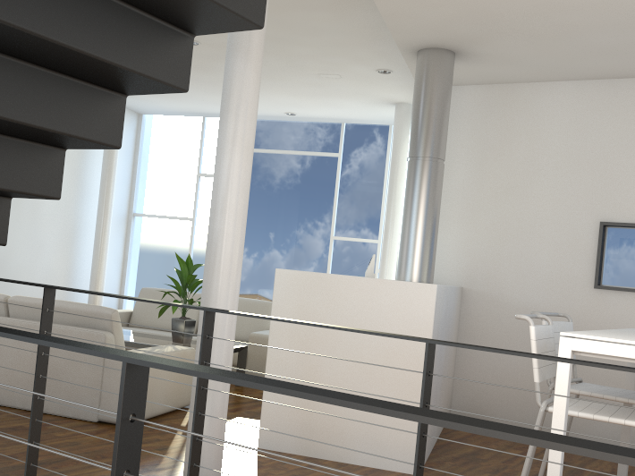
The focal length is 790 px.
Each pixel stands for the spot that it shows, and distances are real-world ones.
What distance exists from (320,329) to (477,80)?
7.97 ft

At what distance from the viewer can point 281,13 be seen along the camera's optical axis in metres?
4.90

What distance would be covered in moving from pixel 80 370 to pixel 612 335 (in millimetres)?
2456

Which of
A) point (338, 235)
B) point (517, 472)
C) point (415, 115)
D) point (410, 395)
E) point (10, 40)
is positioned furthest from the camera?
point (338, 235)

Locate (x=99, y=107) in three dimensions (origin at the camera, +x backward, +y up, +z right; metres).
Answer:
(-2.33, 0.39, -0.65)

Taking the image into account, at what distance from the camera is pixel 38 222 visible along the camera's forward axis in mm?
7091

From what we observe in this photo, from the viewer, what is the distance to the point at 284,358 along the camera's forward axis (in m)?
3.67

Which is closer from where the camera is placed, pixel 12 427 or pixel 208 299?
pixel 208 299

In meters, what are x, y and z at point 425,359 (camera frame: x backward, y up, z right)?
(-1.93, -0.29, 0.26)

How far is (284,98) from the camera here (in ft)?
24.1

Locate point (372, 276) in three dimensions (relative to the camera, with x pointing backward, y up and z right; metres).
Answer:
(-5.09, -0.25, 0.35)

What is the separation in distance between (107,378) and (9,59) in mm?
2125

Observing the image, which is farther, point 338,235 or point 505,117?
point 338,235

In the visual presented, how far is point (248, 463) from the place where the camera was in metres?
3.36

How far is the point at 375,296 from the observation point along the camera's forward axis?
3592 millimetres

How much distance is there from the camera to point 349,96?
6988mm

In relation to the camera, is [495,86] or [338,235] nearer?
[495,86]

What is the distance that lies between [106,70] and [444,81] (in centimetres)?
288

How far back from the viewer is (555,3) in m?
3.78

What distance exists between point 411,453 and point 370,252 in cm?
468

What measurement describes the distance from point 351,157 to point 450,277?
10.2 feet

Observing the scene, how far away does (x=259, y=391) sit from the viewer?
5.35 m

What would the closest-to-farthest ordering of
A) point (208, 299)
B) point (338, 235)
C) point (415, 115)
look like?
point (208, 299) → point (415, 115) → point (338, 235)
